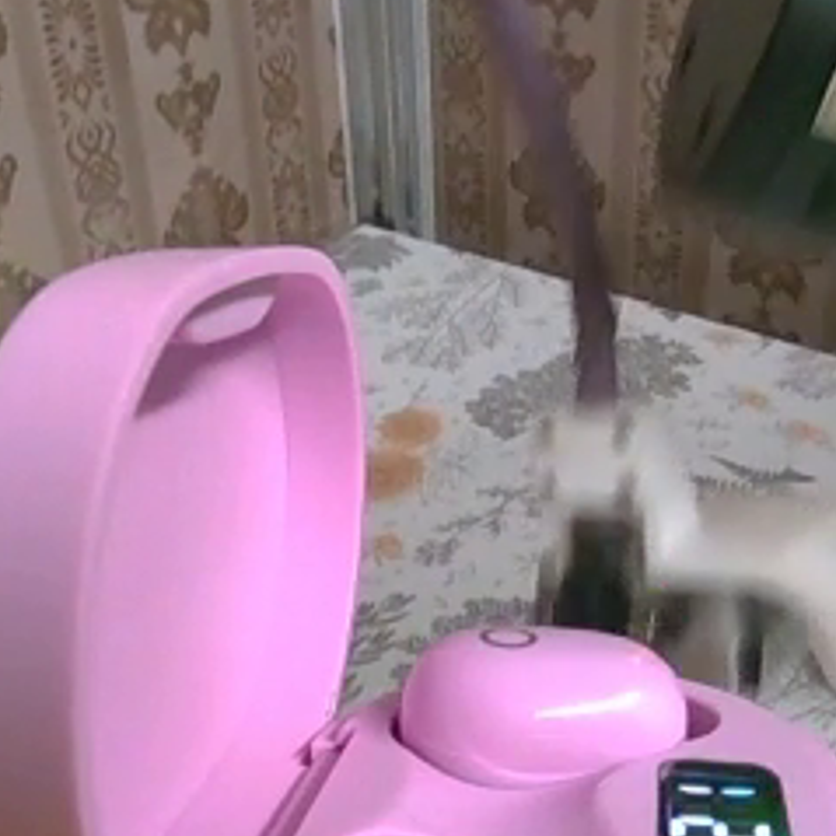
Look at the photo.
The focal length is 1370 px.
Q1. A list of the two items meant to run from right to left was accidentally written left to right. Which item heads that mistaken list, the lid or the earbud at <508, 704>?
A1. The lid.

Q2. Excluding the object nearer the right edge of the view, which one remains, the earbud at <508, 704> or the lid?
A2. The lid.

Q3. After turning the picture upside down, would the lid end up nearer the top edge than the earbud at <508, 704>?
A3. No.

